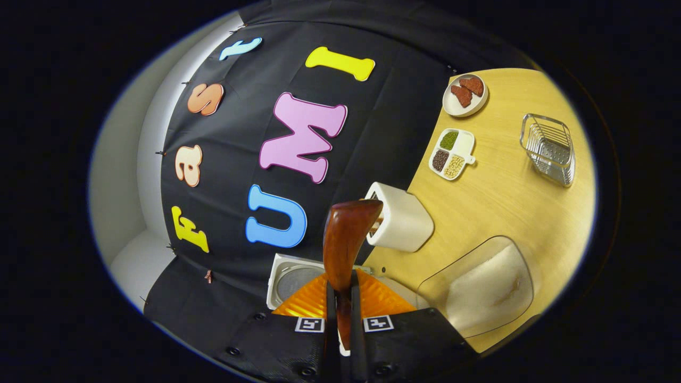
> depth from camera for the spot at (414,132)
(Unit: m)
0.628 m.
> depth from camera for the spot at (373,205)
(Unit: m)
0.094 m.
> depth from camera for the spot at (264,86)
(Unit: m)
0.534 m.
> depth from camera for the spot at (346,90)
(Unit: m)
0.559 m.
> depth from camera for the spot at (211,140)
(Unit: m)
0.605 m.
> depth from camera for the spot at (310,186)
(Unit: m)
0.718 m.
